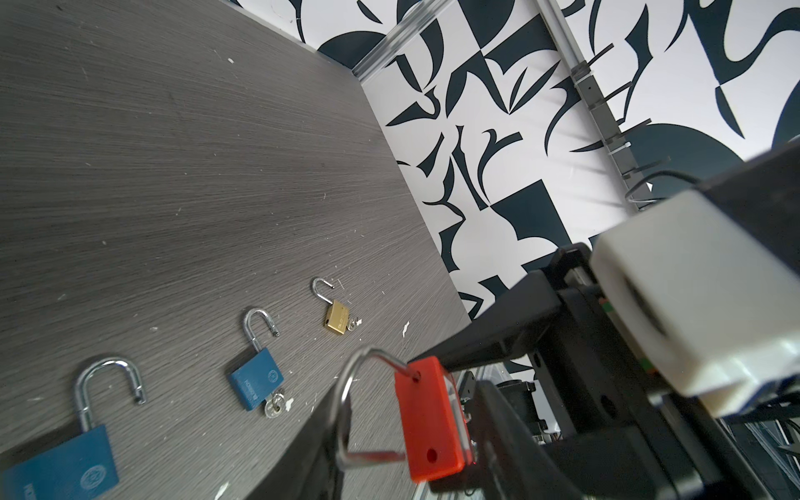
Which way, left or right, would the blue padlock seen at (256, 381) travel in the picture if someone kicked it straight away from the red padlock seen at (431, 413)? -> Left.
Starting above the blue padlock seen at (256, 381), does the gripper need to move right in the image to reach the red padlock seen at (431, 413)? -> Yes.
